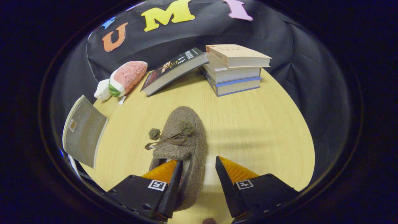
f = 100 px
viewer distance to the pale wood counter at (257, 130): 0.198 m
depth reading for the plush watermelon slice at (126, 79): 0.338 m
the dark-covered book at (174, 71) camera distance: 0.284 m
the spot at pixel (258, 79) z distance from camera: 0.271 m
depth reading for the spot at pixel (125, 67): 0.344 m
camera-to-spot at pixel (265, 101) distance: 0.263 m
